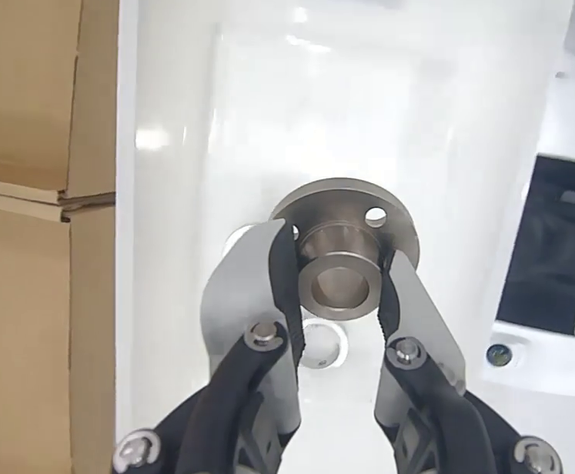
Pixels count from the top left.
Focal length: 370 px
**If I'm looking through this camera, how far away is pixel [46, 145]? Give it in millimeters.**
280

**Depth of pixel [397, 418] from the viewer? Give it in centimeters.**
8.3

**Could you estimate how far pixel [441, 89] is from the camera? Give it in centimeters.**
25.2

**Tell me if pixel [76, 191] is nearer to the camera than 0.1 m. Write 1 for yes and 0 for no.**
0

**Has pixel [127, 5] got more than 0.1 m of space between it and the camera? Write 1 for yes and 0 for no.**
1

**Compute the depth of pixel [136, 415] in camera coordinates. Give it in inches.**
12.4

